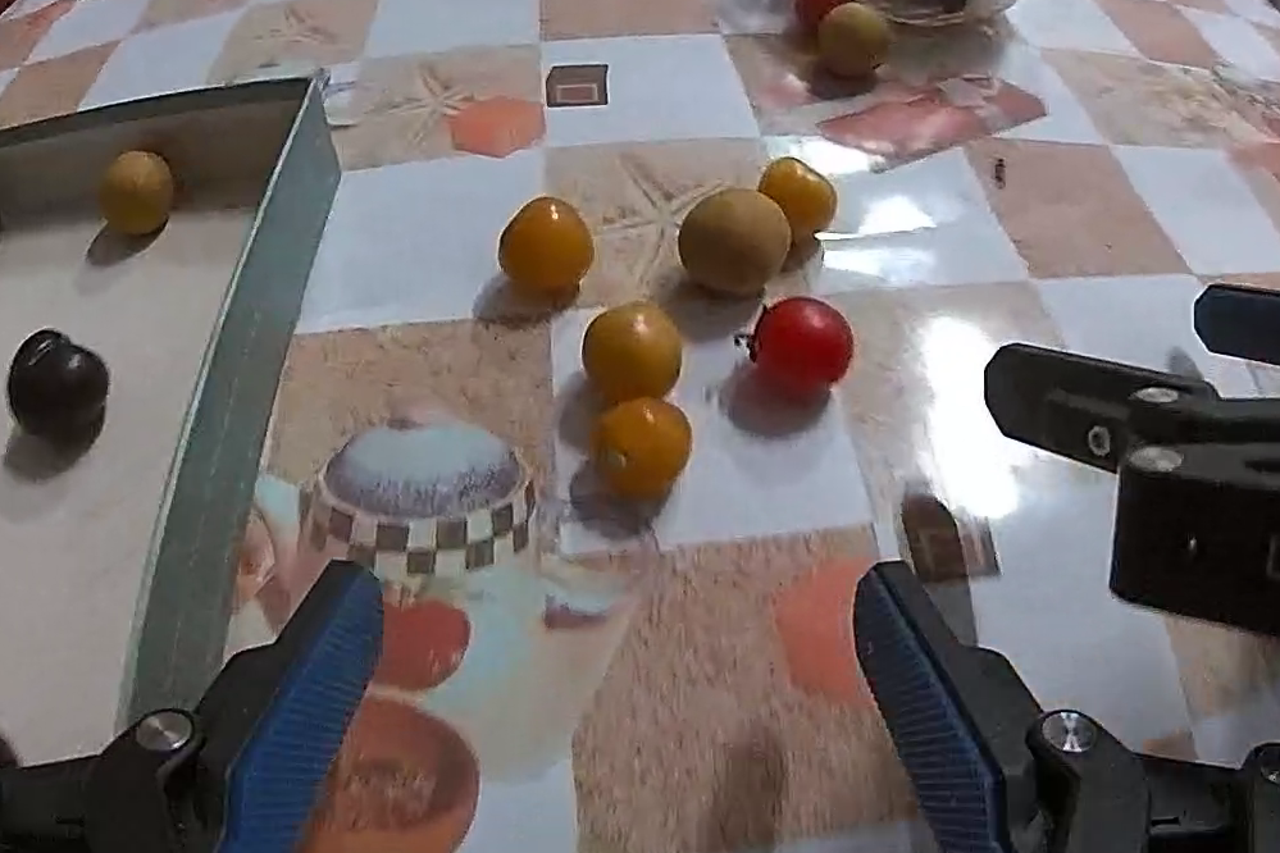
gripper opening for the small red tomato seen at [798, 341]	22 millimeters
range to the small red tomato seen at [798, 341]	166 millimeters
